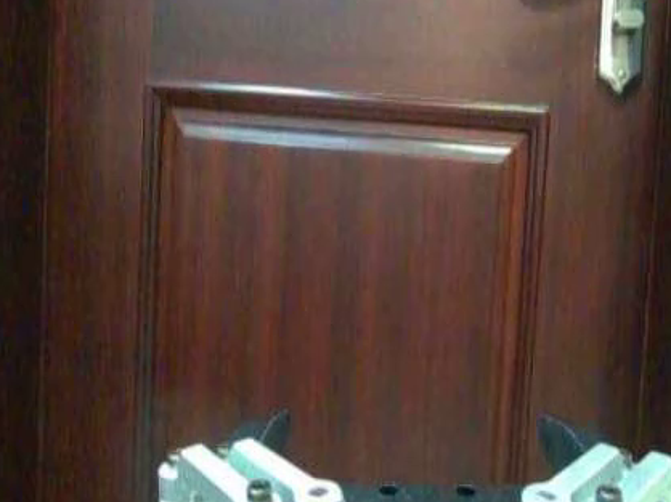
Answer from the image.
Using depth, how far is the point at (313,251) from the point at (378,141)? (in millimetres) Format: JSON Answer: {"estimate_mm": 115}
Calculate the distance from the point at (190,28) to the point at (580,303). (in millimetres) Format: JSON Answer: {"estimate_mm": 486}
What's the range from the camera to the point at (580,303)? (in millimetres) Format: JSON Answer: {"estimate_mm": 537}
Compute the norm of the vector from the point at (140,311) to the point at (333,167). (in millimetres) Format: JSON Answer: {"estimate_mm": 254}
